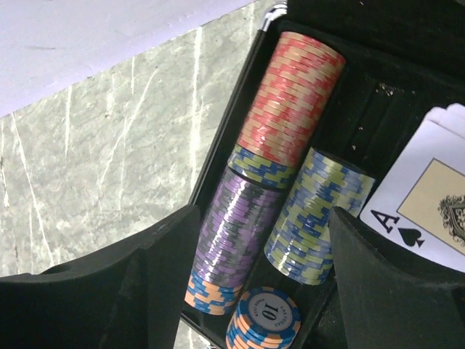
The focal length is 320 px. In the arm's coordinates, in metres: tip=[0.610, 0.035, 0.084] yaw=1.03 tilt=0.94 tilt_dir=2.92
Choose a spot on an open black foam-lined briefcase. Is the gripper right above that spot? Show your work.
Open black foam-lined briefcase: at (390, 102)
Going straight down, the gripper lands at: (284, 207)
Offset right in the picture ≈ 0.053 m
Offset up in the picture ≈ 0.060 m
Picture right, in the arm's axes = (cos(yaw), sin(yaw)) = (cos(1.03), sin(1.03)) = (0.515, 0.857)
Picture up, in the arm's axes = (-sin(yaw), cos(yaw)) = (-0.857, 0.515)
Move = offset right × picture right + offset up × picture up = 0.053 × (0.515, 0.857) + 0.060 × (-0.857, 0.515) = (-0.024, 0.076) m
Goal = tip + move = (0.610, 0.035) + (-0.024, 0.076) = (0.586, 0.111) m
Distance to move = √((-0.024)² + 0.076²) = 0.080 m
Lined up (within 0.02 m)? 0.080 ≥ 0.02, so no
